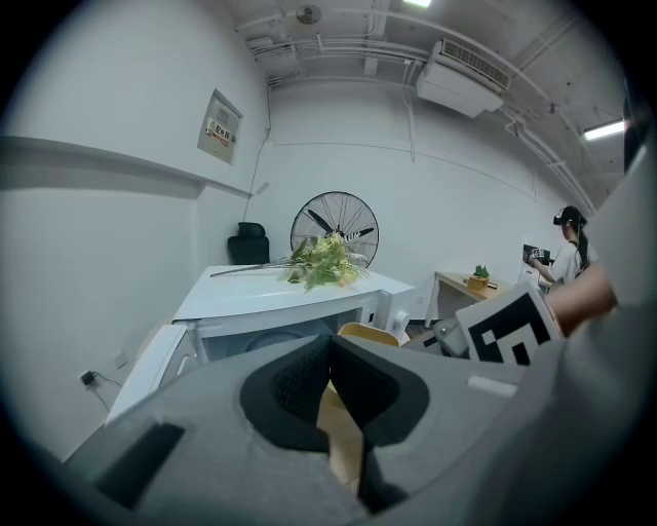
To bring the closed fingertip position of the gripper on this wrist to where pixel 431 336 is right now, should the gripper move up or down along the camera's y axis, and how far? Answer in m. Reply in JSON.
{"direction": "down", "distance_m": 0.028}

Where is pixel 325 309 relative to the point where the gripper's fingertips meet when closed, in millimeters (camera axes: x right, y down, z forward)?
(-13, 29, 141)

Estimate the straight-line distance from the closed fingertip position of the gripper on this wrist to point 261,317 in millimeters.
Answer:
133

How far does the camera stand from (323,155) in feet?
5.226

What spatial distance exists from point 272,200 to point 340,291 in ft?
5.744

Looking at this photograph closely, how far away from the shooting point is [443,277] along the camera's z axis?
1554mm

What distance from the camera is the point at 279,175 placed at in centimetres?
165.8

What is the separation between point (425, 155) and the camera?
1.497 m

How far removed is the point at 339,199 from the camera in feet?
3.951

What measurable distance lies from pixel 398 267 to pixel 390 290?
1.600 m

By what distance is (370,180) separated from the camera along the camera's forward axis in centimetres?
160.8

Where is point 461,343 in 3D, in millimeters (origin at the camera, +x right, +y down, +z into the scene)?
(106, 67, 92)

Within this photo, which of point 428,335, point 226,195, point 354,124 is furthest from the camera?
point 354,124

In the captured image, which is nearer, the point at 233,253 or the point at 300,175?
the point at 233,253

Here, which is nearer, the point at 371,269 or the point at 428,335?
the point at 428,335

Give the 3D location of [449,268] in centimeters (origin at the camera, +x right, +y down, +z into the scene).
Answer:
(155.8, 11.0, 171.4)

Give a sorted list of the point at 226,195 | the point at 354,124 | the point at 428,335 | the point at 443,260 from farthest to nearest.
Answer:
the point at 443,260, the point at 354,124, the point at 226,195, the point at 428,335

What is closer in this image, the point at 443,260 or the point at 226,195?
the point at 226,195

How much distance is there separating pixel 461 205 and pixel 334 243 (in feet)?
7.206

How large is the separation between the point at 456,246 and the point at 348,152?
176.1 centimetres

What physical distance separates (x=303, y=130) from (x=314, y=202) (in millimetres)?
1205

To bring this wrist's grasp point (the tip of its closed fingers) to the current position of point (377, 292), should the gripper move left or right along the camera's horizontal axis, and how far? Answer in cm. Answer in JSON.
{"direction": "right", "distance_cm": 9.4}

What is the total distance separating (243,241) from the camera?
4.734 ft

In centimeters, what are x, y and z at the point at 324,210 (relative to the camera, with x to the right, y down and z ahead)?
(-3.0, -40.3, 121.0)

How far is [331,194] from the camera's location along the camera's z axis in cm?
117.0

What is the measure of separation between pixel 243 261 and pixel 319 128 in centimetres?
176.0

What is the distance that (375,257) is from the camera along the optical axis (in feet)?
5.737
